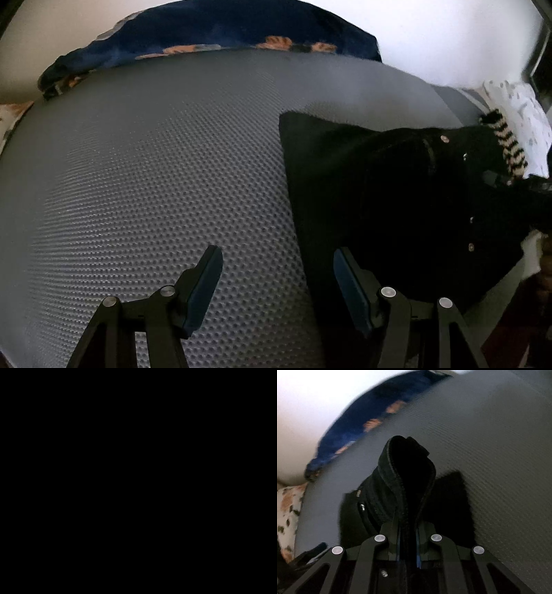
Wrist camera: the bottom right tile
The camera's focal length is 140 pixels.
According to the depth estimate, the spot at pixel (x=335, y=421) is 16.6 in from the camera.
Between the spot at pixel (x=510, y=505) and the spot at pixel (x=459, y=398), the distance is 9.9 in.
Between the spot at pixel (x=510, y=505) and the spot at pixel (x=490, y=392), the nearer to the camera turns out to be the spot at pixel (x=510, y=505).
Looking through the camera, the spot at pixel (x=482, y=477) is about 6.9 in away.
